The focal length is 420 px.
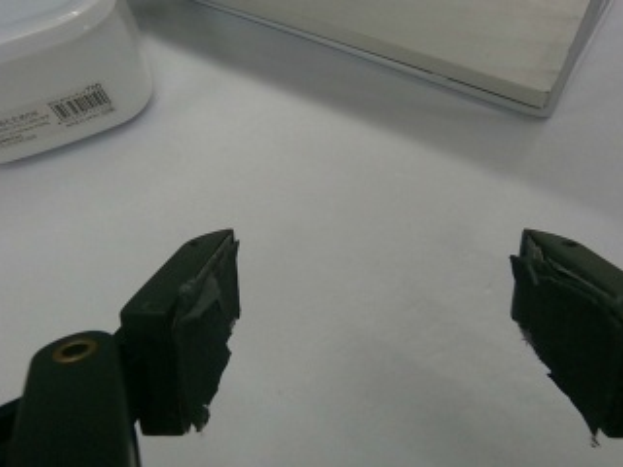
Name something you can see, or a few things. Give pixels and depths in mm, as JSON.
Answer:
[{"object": "barcode label", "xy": [32, 115], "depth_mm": 213}]

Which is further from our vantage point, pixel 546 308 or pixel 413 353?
pixel 413 353

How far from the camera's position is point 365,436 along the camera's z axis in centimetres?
14.4

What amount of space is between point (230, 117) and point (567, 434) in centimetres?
21.0

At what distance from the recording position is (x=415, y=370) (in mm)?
153

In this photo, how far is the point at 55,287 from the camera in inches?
7.61

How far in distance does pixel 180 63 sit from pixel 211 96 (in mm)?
42

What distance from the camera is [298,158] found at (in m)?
0.214

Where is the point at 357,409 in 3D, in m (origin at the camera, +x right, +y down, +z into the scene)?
(0.016, 0.062, 0.149)

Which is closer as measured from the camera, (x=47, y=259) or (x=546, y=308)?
(x=546, y=308)

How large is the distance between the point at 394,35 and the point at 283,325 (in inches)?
6.67

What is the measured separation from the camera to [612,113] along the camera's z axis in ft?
0.662

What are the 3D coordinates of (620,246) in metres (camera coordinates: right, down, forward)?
(0.128, 0.005, 0.166)

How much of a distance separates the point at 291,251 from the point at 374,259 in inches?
1.44

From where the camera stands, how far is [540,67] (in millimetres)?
204

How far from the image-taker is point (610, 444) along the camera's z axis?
5.13 inches

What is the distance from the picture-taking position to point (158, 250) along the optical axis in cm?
19.6
